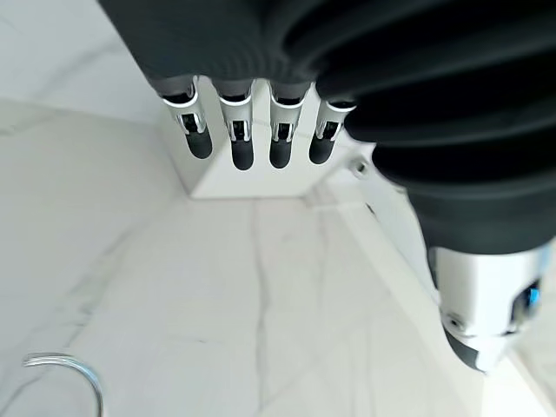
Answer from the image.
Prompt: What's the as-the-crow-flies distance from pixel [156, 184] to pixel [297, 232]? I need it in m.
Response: Looks like 0.519 m.

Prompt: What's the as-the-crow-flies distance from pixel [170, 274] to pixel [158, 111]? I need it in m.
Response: Looks like 0.626 m.

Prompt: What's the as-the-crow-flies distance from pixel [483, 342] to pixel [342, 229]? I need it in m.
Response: Looks like 0.992 m.

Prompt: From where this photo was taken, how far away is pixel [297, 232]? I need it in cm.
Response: It's roughly 105.5 cm from the lens.

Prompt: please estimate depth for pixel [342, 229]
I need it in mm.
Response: The depth is 1217 mm.

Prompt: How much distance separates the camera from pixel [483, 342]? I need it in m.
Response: Around 0.232 m.

